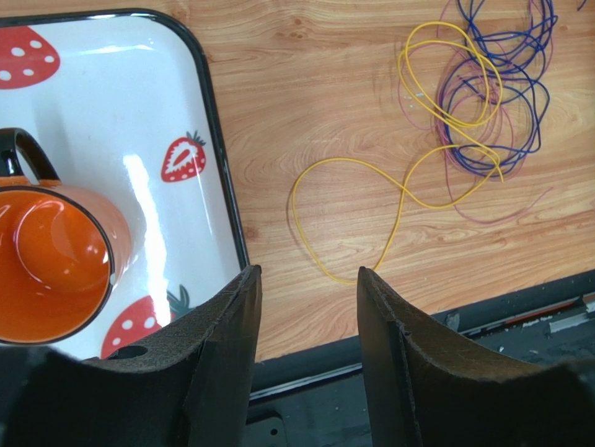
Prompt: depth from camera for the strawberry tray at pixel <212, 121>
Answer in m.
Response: It's about 0.313 m away.

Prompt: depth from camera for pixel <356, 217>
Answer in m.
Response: It's about 0.364 m away.

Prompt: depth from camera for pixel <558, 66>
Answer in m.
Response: It's about 0.397 m away.

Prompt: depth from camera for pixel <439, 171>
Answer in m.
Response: It's about 0.379 m away.

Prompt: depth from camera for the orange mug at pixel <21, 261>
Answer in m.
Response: It's about 0.289 m away.

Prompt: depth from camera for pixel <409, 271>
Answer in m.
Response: It's about 0.385 m away.

